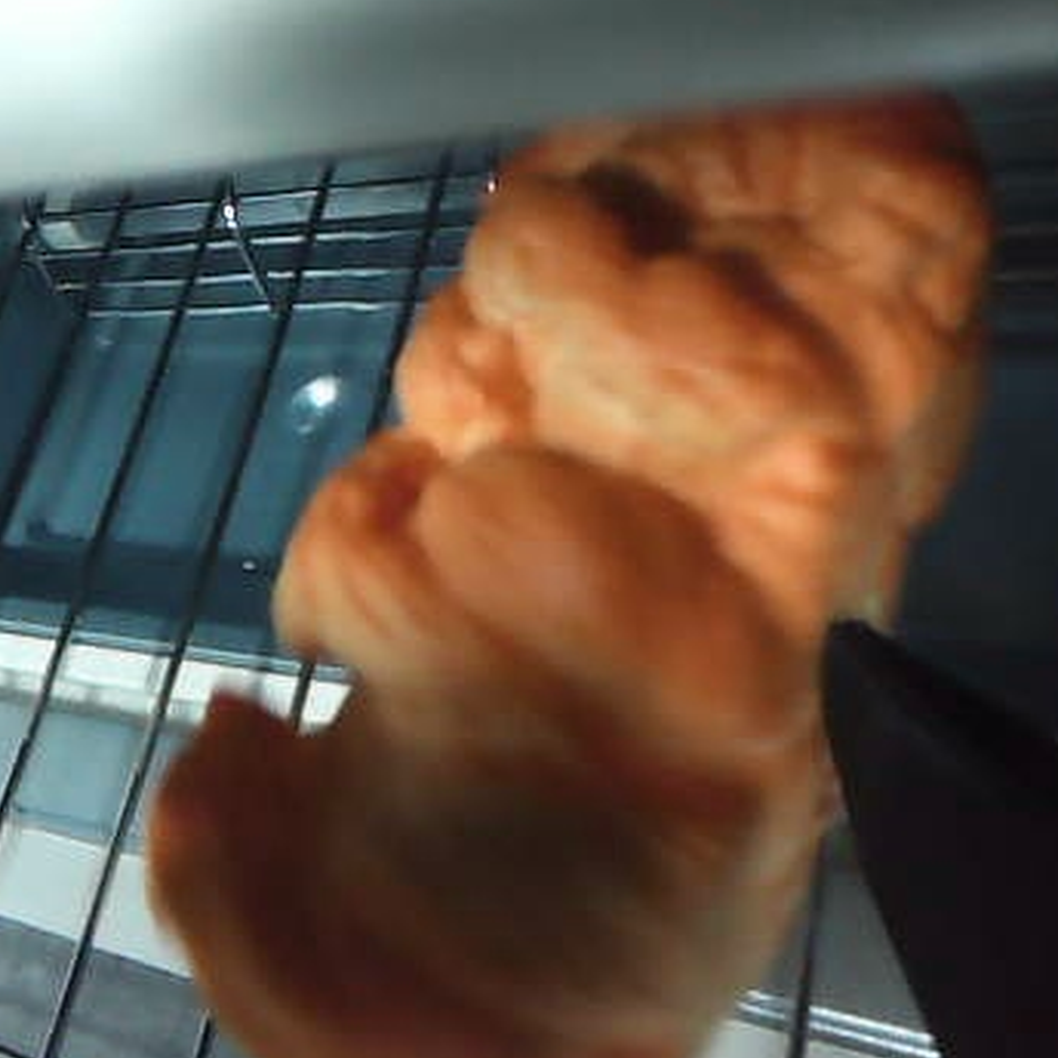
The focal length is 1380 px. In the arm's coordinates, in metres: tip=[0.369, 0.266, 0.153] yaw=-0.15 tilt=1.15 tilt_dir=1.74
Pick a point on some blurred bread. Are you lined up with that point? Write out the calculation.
Blurred bread: at (616, 592)
Going straight down, the gripper lands at: (401, 673)
Gap right in the image ~ 0.019 m
Gap up in the image ~ 0.005 m
Image right, in the arm's axes = (cos(yaw), sin(yaw)) = (cos(-0.15), sin(-0.15)) = (0.989, -0.149)
Image up, in the arm's axes = (-sin(yaw), cos(yaw)) = (0.149, 0.989)
Move = gap right * image right + gap up * image up = 0.019 * (0.989, -0.149) + 0.005 * (0.149, 0.989) = (0.020, 0.002) m
Goal = tip + move = (0.369, 0.266) + (0.020, 0.002) = (0.389, 0.268) m
Distance to move = sqrt(0.020**2 + 0.002**2) = 0.02010 m
Lined up (within 0.02 m)? 0.02010 >= 0.02, so no
